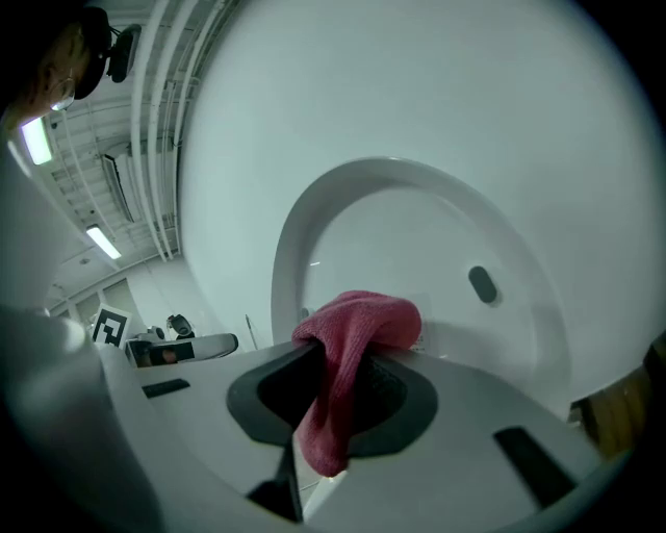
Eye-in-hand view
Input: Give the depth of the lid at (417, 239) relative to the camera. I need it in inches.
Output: 6 in
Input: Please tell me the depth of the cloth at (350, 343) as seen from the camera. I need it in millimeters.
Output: 86 mm
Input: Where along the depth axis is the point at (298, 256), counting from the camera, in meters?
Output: 0.27 m
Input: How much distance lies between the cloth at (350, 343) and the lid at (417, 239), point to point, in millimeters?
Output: 132 mm
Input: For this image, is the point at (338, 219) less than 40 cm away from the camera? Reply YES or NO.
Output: YES
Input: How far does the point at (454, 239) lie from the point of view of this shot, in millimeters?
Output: 136 mm
